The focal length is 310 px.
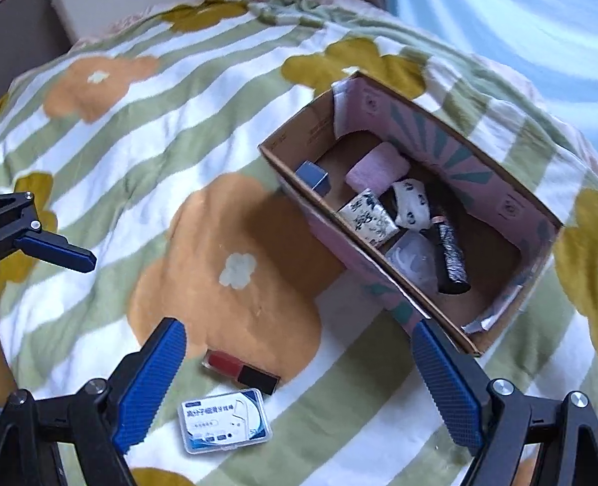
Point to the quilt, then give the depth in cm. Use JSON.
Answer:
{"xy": [176, 139], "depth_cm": 45.7}

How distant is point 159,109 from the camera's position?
0.486 metres

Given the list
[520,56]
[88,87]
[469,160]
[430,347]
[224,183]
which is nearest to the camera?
[430,347]

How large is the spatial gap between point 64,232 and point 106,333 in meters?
0.201

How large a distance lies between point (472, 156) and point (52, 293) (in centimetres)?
56.2

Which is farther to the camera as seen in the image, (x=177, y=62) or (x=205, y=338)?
(x=177, y=62)

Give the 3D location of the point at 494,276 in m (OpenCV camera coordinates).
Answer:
(0.235, 0.041, 0.313)

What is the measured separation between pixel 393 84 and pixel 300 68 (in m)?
0.176

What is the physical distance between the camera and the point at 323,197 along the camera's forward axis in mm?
403

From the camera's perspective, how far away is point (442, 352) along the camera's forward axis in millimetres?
89

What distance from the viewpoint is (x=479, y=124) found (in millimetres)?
432

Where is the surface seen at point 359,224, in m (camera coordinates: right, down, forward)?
(0.072, -0.022, 0.359)

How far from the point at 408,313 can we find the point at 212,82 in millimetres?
519

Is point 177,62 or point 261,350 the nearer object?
point 261,350

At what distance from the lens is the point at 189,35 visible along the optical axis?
0.624 m

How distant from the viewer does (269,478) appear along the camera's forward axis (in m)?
0.244

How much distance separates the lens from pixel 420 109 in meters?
0.314

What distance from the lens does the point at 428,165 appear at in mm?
371
